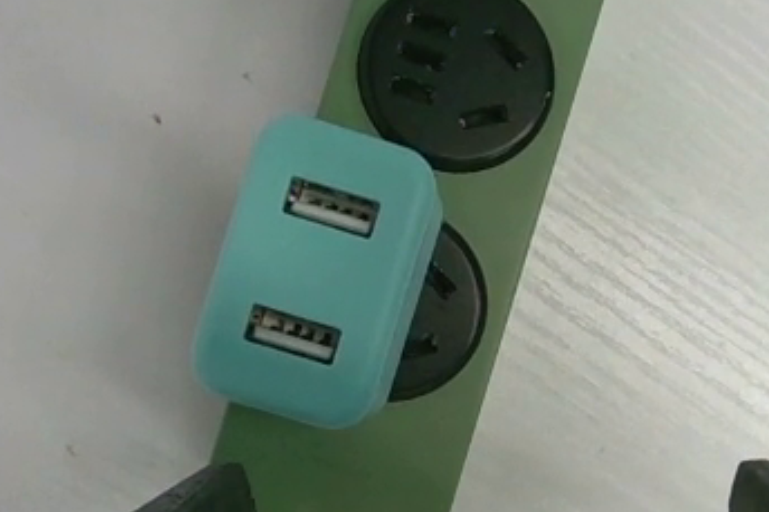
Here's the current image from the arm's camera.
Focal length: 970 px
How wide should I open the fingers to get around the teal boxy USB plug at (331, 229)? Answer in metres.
0.027 metres
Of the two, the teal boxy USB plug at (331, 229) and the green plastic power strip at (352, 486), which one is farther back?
the green plastic power strip
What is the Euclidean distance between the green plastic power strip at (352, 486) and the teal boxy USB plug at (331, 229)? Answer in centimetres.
6.3 centimetres
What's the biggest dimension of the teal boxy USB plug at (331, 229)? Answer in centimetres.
3.9 centimetres
